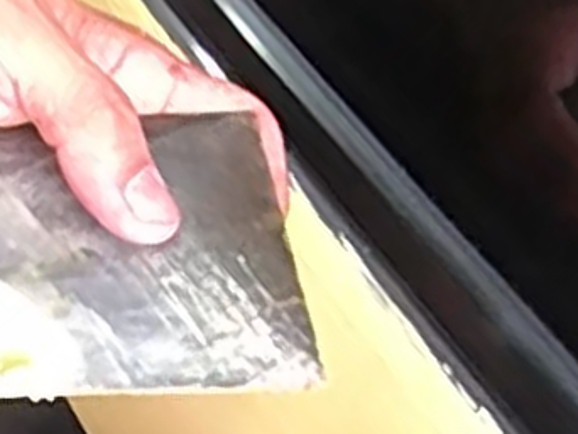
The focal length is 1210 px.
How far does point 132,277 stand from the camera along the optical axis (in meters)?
0.298

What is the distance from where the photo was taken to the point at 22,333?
286mm

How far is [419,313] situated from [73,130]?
4.70 inches

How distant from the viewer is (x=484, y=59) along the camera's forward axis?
1.633 ft

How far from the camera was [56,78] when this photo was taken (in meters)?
0.288

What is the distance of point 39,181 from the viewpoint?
1.027 feet

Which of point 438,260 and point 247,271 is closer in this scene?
point 247,271

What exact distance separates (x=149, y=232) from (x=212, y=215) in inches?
0.81

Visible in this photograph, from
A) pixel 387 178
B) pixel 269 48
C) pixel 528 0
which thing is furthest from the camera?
pixel 528 0

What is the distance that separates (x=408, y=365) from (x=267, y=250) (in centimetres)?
6.9

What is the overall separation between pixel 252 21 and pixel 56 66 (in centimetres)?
13.7

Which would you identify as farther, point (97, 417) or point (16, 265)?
point (97, 417)

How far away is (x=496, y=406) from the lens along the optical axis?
33.1 centimetres

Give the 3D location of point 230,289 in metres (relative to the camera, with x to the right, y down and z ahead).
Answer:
(-0.014, 0.018, 0.299)

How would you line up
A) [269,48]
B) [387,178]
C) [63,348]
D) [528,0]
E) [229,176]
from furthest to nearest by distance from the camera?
1. [528,0]
2. [269,48]
3. [387,178]
4. [229,176]
5. [63,348]

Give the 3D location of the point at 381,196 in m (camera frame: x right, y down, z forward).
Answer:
(0.028, -0.006, 0.365)

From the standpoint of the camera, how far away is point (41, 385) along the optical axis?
27.9cm

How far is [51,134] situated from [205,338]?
6.2cm

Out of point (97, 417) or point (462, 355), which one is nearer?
point (462, 355)

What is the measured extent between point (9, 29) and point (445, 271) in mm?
141

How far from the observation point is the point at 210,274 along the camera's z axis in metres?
0.301

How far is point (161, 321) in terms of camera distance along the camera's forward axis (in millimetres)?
291

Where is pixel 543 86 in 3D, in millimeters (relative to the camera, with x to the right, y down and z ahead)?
(86, -44, 415)
